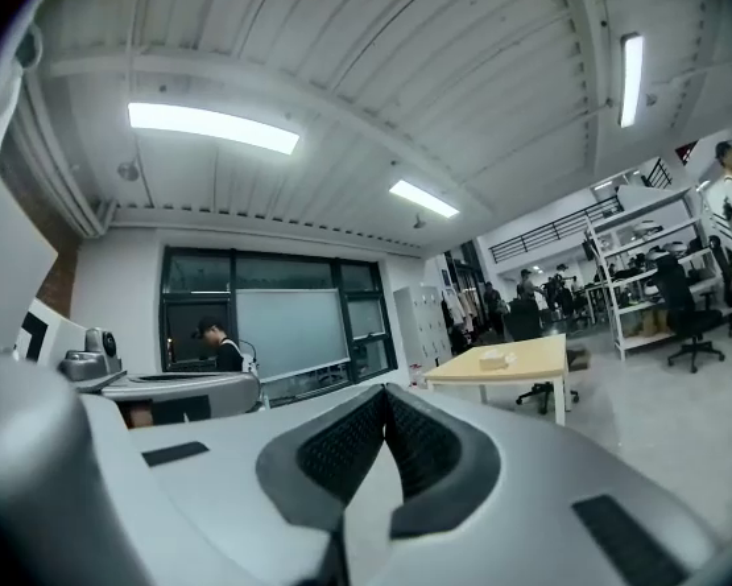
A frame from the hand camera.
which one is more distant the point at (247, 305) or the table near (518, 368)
the point at (247, 305)
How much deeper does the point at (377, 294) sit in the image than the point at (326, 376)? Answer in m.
about 0.88 m
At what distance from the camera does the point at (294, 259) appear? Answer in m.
about 3.16 m
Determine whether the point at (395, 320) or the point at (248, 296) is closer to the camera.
the point at (248, 296)
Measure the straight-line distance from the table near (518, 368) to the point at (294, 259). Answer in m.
about 3.18 m
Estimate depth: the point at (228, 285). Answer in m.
about 2.46 m
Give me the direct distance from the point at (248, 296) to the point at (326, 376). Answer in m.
about 1.64 m
